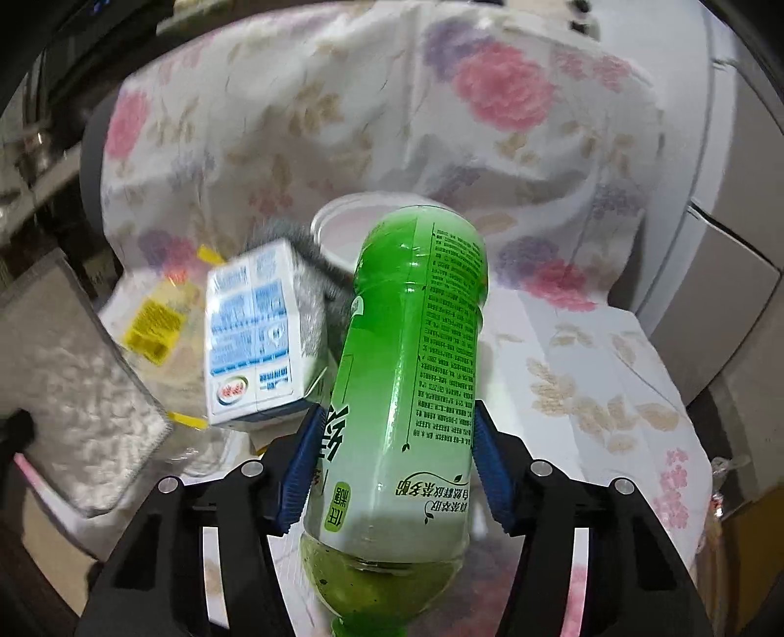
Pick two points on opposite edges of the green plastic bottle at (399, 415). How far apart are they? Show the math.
True size ≈ 5.2 cm
Edge pixels: (330, 401), (473, 430)
Size in the image = √((473 − 330)² + (430 − 401)²) = 146 px
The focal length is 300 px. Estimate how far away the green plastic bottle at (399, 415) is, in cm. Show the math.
Depth = focal length × true size / size in the image = 300 × 5.2 / 146 = 10.7 cm
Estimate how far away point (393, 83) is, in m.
0.222
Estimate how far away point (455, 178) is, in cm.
27.9
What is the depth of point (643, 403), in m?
0.197
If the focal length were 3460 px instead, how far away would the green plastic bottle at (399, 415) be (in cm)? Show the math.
Depth = focal length × true size / size in the image = 3460 × 5.2 / 146 = 123.2 cm
